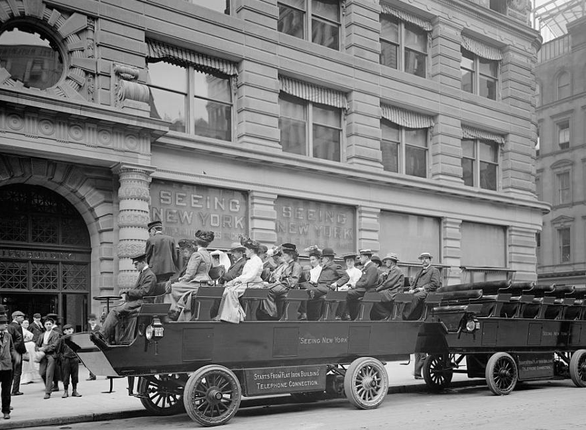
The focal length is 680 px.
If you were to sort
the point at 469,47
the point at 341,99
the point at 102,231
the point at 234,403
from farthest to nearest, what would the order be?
the point at 469,47 → the point at 341,99 → the point at 102,231 → the point at 234,403

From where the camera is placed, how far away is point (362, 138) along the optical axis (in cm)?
2235

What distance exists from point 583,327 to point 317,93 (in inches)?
441

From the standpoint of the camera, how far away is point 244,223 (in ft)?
63.6

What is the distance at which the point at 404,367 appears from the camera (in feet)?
59.8

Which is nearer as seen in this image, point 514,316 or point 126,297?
point 126,297

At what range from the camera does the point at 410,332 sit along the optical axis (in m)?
11.7

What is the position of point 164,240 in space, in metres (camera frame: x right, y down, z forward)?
(-1.92, 0.39, 10.12)

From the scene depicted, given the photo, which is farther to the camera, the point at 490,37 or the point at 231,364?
the point at 490,37

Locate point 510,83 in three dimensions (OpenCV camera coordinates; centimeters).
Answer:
(893, -540, 2788)

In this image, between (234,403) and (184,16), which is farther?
(184,16)

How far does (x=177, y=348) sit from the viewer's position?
362 inches

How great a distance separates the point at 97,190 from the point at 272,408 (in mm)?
7925

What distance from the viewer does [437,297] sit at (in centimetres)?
1197

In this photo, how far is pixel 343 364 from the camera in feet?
35.9

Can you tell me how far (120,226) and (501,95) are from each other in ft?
59.1

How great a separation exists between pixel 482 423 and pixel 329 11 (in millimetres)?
16508

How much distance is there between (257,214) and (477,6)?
1335cm

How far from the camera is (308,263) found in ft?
67.5

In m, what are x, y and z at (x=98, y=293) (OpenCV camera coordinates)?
(-4.79, 1.92, 16.72)

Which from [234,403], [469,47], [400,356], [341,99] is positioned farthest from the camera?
[469,47]

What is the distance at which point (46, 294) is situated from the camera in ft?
53.9

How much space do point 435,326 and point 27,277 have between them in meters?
9.70
